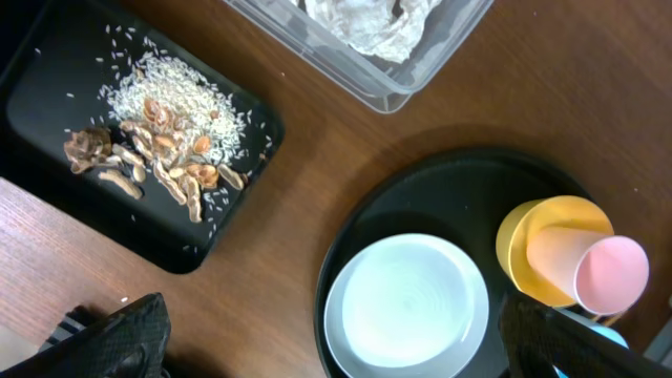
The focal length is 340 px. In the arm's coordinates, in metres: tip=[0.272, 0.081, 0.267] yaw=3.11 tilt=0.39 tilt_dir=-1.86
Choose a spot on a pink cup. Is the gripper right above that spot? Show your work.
Pink cup: at (593, 263)
Spot straight below the gripper: (309, 199)
Offset right in the picture ≈ 0.263 m
Offset up in the picture ≈ -0.050 m
Picture right, in the arm's axes = (cos(yaw), sin(yaw)) = (cos(3.11), sin(3.11)) = (-1.000, 0.032)
Picture up, in the arm's axes = (-sin(yaw), cos(yaw)) = (-0.032, -1.000)
Move = offset right * picture right + offset up * picture up = 0.263 * (-1.000, 0.032) + (-0.050) * (-0.032, -1.000) = (-0.261, 0.058) m
Goal = tip + move = (0.272, 0.081) + (-0.261, 0.058) = (0.011, 0.139) m
Length of the move = sqrt((-0.261)^2 + 0.058^2) = 0.267 m
Lined up (within 0.02 m)? 0.267 >= 0.02, so no
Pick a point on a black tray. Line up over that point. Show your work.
Black tray: at (61, 71)
Spot straight below the gripper: (309, 199)
Offset right in the picture ≈ -0.243 m
Offset up in the picture ≈ 0.125 m
Picture right, in the arm's axes = (cos(yaw), sin(yaw)) = (cos(3.11), sin(3.11)) = (-1.000, 0.032)
Picture up, in the arm's axes = (-sin(yaw), cos(yaw)) = (-0.032, -1.000)
Move = offset right * picture right + offset up * picture up = -0.243 * (-1.000, 0.032) + 0.125 * (-0.032, -1.000) = (0.239, -0.133) m
Goal = tip + move = (0.272, 0.081) + (0.239, -0.133) = (0.511, -0.052) m
Length of the move = sqrt(0.239^2 + (-0.133)^2) = 0.274 m
Lined up already (within 0.02 m)? 0.274 >= 0.02, so no
